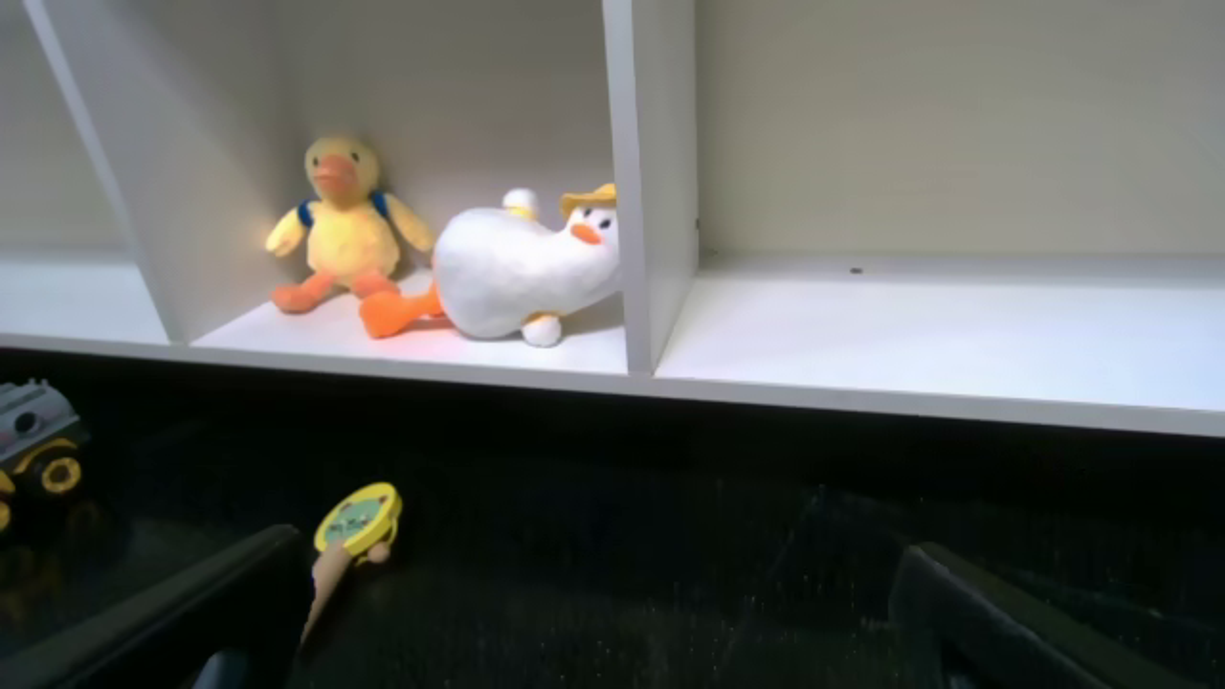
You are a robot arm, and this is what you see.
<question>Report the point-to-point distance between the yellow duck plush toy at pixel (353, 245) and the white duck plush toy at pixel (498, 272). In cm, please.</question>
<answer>roughly 16.8 cm</answer>
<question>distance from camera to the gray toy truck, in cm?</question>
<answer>roughly 40.0 cm</answer>
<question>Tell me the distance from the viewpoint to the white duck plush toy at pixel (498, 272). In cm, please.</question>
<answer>roughly 34.7 cm</answer>
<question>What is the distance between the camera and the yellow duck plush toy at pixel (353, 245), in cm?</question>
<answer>roughly 45.5 cm</answer>
